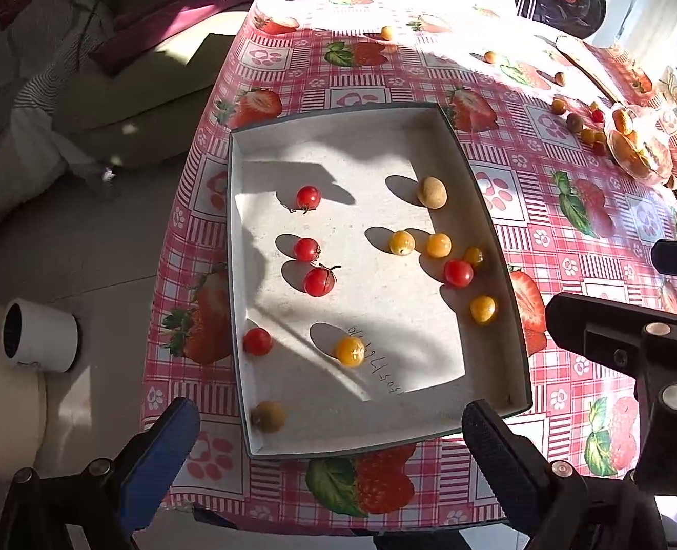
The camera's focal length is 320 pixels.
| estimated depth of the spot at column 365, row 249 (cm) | 26.6 |
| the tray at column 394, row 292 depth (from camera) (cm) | 25.3 |
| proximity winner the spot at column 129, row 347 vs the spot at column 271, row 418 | spot at column 271, row 418 |
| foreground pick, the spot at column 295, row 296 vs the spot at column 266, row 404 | spot at column 266, row 404 |
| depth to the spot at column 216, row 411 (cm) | 23.1 |
